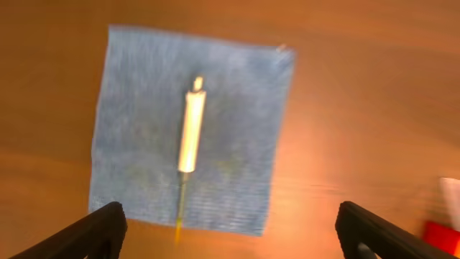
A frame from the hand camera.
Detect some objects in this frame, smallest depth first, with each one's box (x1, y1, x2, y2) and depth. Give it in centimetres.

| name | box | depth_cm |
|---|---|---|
| red object | [423, 222, 460, 255] | 36.0 |
| blue denim cloth | [89, 26, 294, 235] | 37.4 |

